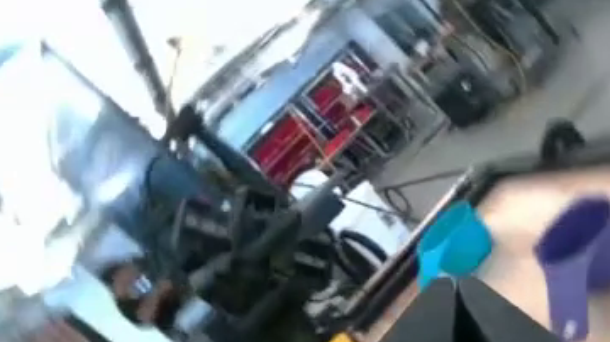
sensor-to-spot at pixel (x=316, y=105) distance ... 4.5 m.
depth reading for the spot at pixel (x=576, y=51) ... 3.9 m.
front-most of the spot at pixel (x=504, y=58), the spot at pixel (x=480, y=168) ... The spot at pixel (x=480, y=168).
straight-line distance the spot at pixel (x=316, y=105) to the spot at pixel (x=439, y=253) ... 4.0 m.
